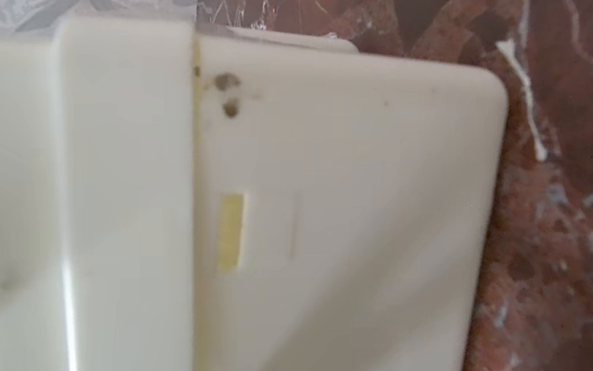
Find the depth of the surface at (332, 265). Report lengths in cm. around 9.3 centimetres
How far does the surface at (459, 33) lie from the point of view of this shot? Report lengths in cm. around 11.7 centimetres
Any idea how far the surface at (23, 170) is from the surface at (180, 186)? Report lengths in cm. around 2.3 centimetres
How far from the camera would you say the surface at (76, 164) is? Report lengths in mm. around 78 millimetres
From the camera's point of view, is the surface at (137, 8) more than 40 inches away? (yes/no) no
